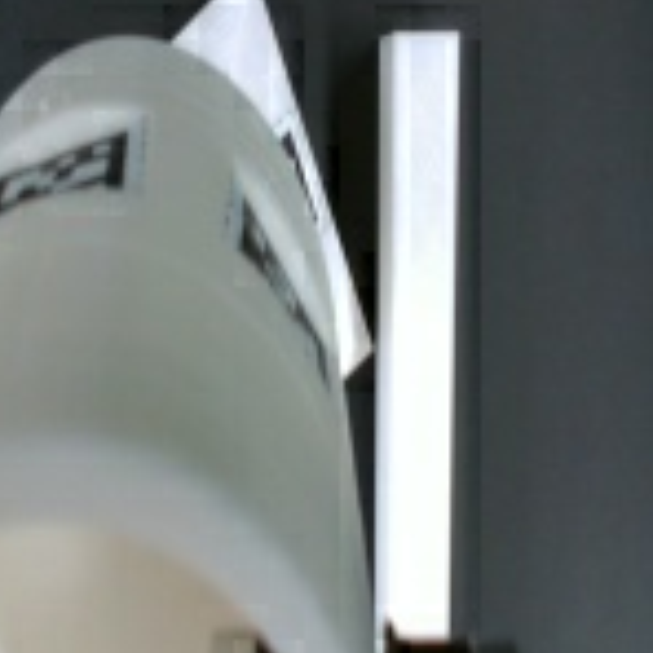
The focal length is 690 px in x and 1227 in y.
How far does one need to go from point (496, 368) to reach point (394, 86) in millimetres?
79

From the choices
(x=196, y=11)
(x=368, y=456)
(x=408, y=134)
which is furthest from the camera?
(x=368, y=456)

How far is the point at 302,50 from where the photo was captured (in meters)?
0.243

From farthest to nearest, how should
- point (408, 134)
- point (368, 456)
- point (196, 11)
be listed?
point (368, 456), point (196, 11), point (408, 134)

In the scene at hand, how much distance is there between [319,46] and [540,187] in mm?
85

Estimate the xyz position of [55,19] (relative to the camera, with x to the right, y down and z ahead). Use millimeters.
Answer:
(-92, -59, 236)

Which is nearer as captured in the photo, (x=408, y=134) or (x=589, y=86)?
(x=408, y=134)

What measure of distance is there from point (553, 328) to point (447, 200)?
6.6cm

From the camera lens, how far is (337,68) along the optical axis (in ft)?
0.803

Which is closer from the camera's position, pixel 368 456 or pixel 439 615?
pixel 439 615

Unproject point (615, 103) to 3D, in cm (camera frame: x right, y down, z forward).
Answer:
(10.4, -4.5, 25.4)

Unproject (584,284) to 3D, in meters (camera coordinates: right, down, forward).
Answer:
(0.095, -0.009, 0.260)

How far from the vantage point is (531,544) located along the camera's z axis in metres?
0.269

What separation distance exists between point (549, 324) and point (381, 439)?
0.070m

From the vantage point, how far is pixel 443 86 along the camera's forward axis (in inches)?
8.54

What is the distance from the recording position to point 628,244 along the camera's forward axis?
10.25 inches

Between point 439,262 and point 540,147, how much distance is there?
0.058 meters

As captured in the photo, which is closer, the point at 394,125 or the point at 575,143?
the point at 394,125

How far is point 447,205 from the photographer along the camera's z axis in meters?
0.221

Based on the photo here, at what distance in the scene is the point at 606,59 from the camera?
0.252 m

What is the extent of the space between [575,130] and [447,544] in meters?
0.097

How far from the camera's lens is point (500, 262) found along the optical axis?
0.257 m

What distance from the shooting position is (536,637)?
0.273 meters
